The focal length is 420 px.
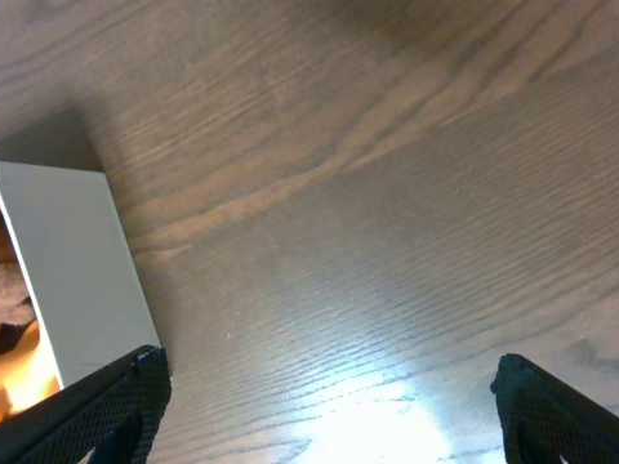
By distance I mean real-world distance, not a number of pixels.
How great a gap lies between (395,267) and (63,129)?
305 millimetres

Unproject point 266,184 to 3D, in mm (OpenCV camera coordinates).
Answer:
(-34, -37, 331)

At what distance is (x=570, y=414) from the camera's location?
65mm

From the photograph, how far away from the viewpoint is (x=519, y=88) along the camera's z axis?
285 millimetres

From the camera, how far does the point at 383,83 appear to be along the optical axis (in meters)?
0.306

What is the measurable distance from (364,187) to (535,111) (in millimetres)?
131

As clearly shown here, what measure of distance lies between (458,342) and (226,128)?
0.243m

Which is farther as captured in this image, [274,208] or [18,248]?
[274,208]

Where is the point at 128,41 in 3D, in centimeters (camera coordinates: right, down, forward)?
(-15.0, -15.8, 35.1)

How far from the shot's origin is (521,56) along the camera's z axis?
0.931 ft

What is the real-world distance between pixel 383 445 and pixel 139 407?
0.936 feet

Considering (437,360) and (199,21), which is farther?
(199,21)

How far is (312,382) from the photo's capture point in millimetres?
330

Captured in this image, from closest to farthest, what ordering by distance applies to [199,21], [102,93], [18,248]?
[18,248] → [199,21] → [102,93]

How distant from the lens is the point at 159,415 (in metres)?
0.095

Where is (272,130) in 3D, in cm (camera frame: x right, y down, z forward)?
(-2.8, -7.9, 32.7)

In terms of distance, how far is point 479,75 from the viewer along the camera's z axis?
0.291 metres

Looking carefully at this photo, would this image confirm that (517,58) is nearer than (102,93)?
Yes

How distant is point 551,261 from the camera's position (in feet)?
0.940

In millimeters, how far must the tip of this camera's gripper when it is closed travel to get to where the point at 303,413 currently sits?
263

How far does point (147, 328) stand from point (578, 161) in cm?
34.9

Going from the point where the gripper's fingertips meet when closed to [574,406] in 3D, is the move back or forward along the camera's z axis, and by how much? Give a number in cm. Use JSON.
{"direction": "back", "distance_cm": 2.9}

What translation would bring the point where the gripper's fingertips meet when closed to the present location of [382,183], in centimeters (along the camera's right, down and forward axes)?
(5.0, -7.1, 21.6)

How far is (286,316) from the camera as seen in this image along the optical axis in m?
0.332

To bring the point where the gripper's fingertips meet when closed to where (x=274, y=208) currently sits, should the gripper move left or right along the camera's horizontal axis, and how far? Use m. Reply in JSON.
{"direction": "left", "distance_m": 0.032}

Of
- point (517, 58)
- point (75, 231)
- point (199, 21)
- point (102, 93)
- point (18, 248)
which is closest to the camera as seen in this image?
point (18, 248)
